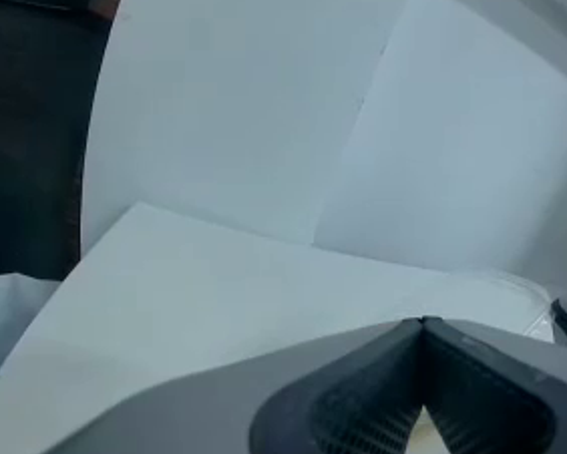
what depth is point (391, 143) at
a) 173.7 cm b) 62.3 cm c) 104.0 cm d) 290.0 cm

b

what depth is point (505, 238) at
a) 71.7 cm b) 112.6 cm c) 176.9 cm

a

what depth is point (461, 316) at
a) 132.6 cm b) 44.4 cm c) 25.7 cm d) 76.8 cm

b

